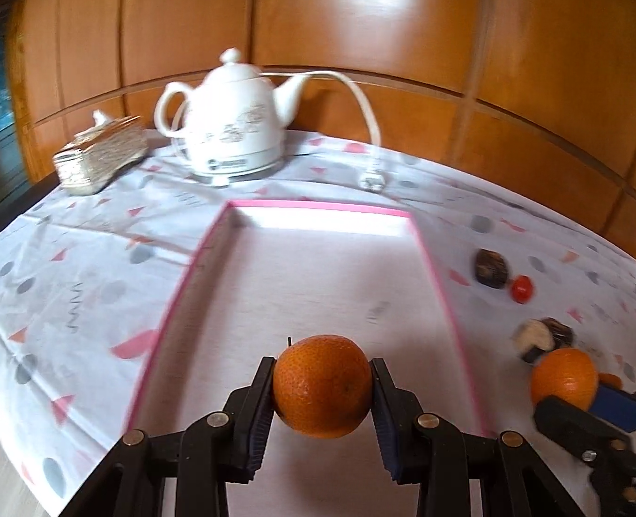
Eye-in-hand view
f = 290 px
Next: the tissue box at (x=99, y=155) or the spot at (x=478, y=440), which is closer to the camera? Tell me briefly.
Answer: Going with the spot at (x=478, y=440).
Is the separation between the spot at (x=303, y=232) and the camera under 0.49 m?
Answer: Yep.
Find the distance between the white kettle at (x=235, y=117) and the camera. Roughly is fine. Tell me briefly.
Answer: Close to 0.33 m.
